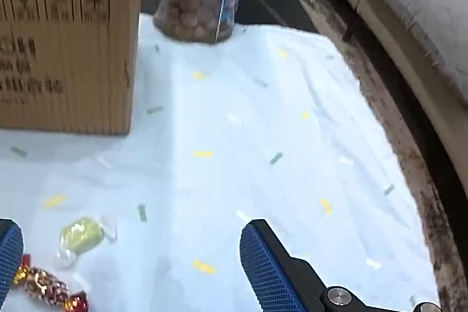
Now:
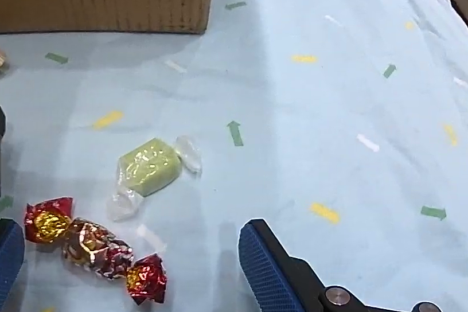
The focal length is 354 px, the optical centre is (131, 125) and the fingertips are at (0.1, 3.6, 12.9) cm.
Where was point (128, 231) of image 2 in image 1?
[66, 276]
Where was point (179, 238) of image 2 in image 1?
[100, 282]
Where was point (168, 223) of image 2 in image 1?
[93, 272]
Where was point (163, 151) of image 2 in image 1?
[91, 225]
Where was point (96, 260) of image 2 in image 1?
[45, 292]
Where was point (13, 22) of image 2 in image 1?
out of view
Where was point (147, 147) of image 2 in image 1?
[79, 222]
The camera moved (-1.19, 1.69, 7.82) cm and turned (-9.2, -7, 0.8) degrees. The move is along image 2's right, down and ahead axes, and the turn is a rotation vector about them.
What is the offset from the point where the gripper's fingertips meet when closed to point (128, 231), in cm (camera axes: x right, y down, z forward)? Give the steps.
Same point in image 1: (66, 276)
Lens distortion: too large to triangulate
Estimated depth ~ 14.0 cm
Right of the camera = (x - centre x) * depth / focal length = (128 - 131) * 14.0 / 354 = -0.1 cm
Down from the camera = (y - centre y) * depth / focal length = (231 - 125) * 14.0 / 354 = 4.2 cm
From the fingertips = (right, down, depth) - fingertips = (-0.1, 4.2, 14.0) - (0.1, 3.6, 12.9) = (-0.2, 0.6, 1.1) cm
If I closed now, would that point be between the fingertips? maybe
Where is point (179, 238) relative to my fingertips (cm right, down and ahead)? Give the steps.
Same point in image 1: (100, 282)
Lens distortion: too large to triangulate
Estimated depth ~ 13.7 cm
Right of the camera ~ 1.9 cm
Down from the camera ~ 4.6 cm
From the fingertips = (right, down, depth) - fingertips = (1.9, 4.6, 13.7) - (0.1, 3.6, 12.9) = (1.8, 1.0, 0.8) cm
If I closed now, would that point be between the fingertips? maybe
